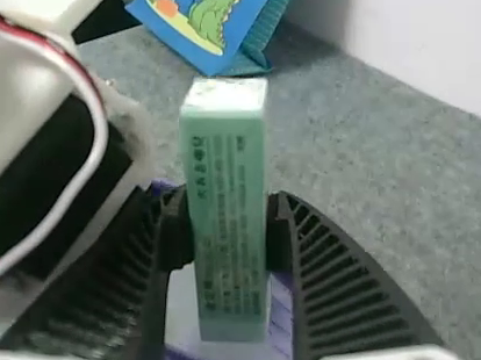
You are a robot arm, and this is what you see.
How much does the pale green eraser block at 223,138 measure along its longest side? Approx. 62 mm
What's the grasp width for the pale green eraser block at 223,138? Approx. 17 mm
